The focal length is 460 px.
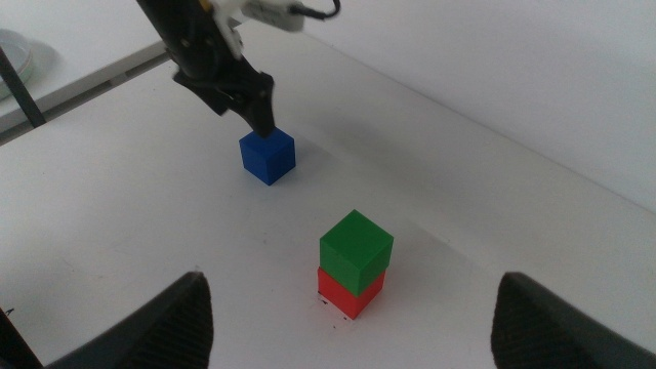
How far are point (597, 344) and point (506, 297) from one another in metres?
0.029

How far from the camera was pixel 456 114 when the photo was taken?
0.688 metres

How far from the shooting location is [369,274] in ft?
1.420

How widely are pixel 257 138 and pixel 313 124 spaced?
0.114 meters

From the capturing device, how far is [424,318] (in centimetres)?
48.5

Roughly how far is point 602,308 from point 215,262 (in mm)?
424

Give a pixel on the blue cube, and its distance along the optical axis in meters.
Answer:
(268,155), 0.560 meters

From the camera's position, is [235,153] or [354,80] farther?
[354,80]

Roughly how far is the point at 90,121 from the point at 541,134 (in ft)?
2.043

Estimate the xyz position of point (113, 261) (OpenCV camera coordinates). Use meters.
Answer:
(-0.240, 0.087, 0.520)

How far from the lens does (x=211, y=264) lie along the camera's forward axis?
0.519 m

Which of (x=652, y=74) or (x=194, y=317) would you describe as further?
(x=652, y=74)

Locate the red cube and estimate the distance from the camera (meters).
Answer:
(346,295), 0.459 meters

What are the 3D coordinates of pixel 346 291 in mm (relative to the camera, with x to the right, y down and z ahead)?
(18, 105, 452)

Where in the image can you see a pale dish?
(18, 51)

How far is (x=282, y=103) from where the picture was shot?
0.693 metres

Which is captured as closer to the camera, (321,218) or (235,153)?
(321,218)

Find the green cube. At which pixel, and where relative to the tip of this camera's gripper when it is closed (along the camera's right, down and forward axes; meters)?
[357,247], offset (0.020, 0.027, 0.302)

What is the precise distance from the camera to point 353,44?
76.8cm

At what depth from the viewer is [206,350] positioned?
0.373 feet

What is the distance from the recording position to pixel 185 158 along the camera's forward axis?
61.9 centimetres
